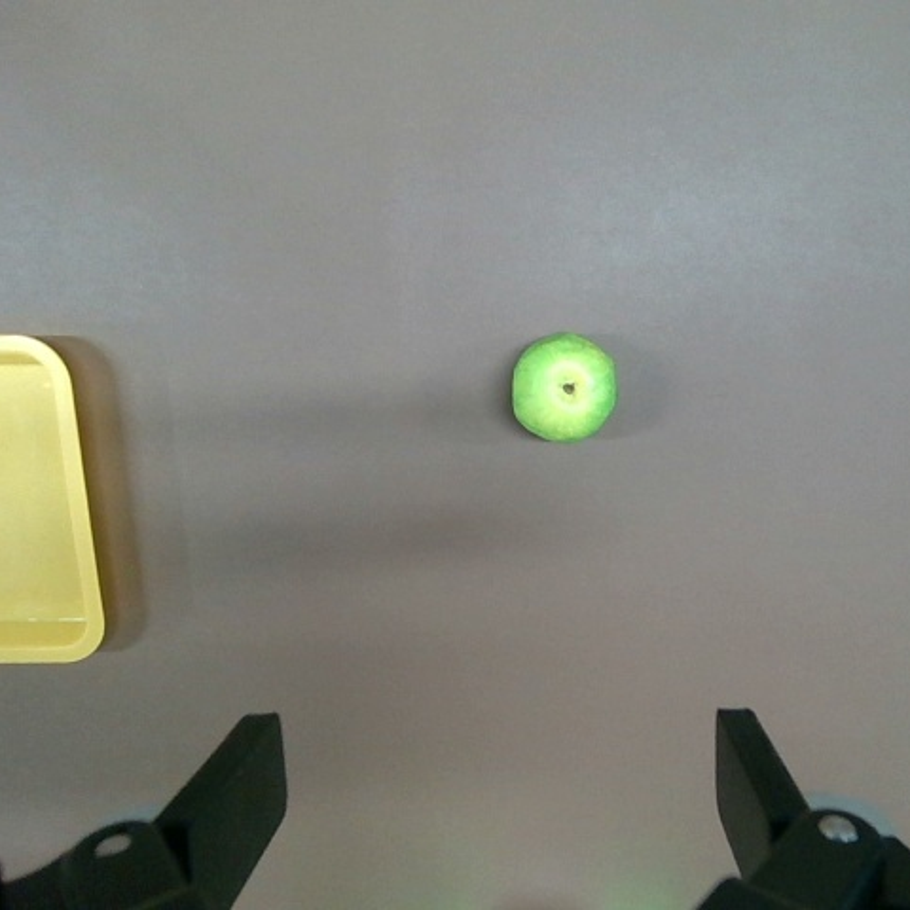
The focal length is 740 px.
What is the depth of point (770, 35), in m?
0.516
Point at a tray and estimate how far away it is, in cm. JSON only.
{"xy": [19, 592], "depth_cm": 61.0}
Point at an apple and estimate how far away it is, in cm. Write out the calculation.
Position in the image: (564, 387)
Endpoints: (564, 334), (564, 440)
Apparent size = 440 - 334 = 106 px
Physical size: about 7.4 cm
Depth = focal length * physical size / apparent size = 740 * 7.4 / 106 = 51.7 cm
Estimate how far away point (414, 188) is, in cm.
54.1
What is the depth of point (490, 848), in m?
0.661
